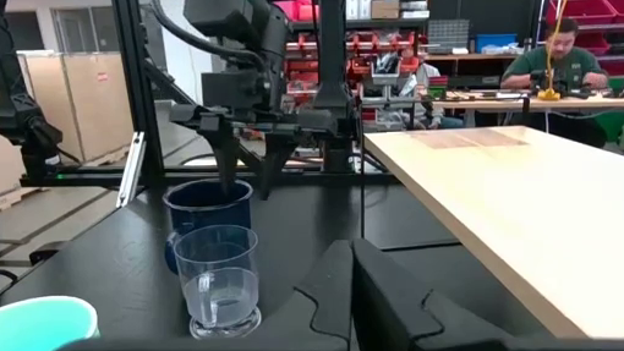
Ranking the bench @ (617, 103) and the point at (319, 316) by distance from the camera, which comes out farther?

the bench @ (617, 103)

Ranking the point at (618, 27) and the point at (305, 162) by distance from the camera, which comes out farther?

the point at (618, 27)

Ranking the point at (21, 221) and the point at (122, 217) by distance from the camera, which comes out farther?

the point at (21, 221)

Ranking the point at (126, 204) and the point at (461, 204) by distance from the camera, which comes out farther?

the point at (126, 204)

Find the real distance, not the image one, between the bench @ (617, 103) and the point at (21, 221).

approximately 381 cm

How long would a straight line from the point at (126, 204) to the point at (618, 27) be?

approximately 303 cm

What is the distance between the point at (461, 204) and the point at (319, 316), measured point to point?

approximately 20 cm

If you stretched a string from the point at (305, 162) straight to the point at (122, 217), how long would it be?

approximately 35 cm

